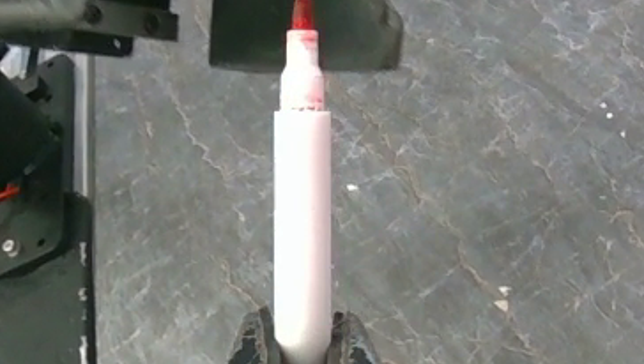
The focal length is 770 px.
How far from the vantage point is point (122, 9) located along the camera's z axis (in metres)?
0.231

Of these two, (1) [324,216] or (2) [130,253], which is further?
(2) [130,253]

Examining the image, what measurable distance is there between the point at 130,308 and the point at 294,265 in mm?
317

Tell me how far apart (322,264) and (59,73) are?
499mm

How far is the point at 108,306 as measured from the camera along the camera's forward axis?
16.66 inches

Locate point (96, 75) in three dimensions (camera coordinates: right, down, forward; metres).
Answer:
(-0.168, -0.079, 0.576)

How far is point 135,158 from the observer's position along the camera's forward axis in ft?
1.623

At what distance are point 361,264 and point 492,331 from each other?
0.076 meters

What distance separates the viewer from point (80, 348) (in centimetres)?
41.1

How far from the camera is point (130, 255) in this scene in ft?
1.449

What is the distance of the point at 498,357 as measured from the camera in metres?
0.316

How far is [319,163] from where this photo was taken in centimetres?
11.9

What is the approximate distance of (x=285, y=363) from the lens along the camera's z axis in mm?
115

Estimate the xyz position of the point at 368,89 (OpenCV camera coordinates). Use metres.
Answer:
(0.027, -0.053, 0.446)

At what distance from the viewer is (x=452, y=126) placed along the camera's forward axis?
1.328 ft

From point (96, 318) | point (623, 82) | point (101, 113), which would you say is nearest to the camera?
point (623, 82)

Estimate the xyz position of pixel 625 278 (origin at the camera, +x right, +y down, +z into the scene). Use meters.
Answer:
(0.126, 0.040, 0.316)

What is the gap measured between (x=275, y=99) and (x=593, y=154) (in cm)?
19.6

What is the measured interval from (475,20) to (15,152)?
29.9 centimetres

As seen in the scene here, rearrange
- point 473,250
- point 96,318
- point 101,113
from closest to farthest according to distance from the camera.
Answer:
1. point 473,250
2. point 96,318
3. point 101,113

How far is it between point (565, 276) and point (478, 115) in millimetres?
108

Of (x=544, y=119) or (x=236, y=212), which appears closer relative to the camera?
(x=544, y=119)

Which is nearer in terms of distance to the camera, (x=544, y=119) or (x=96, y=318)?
(x=544, y=119)
